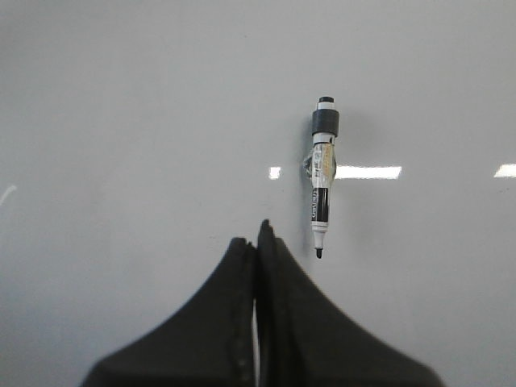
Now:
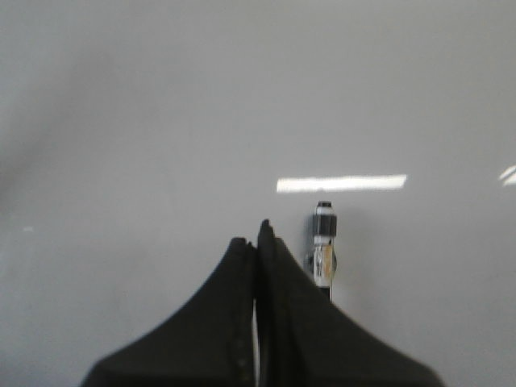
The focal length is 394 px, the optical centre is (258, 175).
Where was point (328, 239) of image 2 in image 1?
[329, 136]
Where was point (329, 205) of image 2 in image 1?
[331, 101]
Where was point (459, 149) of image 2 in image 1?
[472, 54]
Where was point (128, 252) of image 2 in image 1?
[109, 149]
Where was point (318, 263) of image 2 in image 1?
[317, 163]
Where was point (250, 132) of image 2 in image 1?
[247, 25]
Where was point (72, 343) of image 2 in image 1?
[43, 244]
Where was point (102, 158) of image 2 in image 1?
[83, 45]
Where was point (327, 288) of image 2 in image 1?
[325, 189]
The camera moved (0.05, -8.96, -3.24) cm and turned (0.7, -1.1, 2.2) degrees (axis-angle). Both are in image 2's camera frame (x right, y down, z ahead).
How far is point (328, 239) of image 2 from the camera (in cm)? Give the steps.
Same point in image 1: (329, 136)
Lens distortion: small
Corrected for the turn = (329, 136) rotated by (-0.7, 1.1, -2.2) degrees = (335, 138)
Shift in y = 138 - 239 = -101 px
Pixels from centre = 138 - 175 = -37 px
Depth = (focal length * move down - pixels from centre * move ahead) / shift = (394 * (-8.96) - (-37) * (-3.24)) / (-101) = (-3530.24 - 119.88) / (-101) = -3650.12 / (-101) = 36.1 cm
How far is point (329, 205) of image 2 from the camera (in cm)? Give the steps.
Same point in image 1: (331, 101)
Lens distortion: small
Corrected for the turn = (331, 101) rotated by (-0.7, 1.1, -2.2) degrees = (336, 103)
Shift in y = 103 - 205 = -102 px
Pixels from centre = 103 - 175 = -72 px
Depth = (focal length * move down - pixels from centre * move ahead) / shift = (394 * (-8.96) - (-72) * (-3.24)) / (-102) = (-3530.24 - 233.28) / (-102) = -3763.52 / (-102) = 36.9 cm
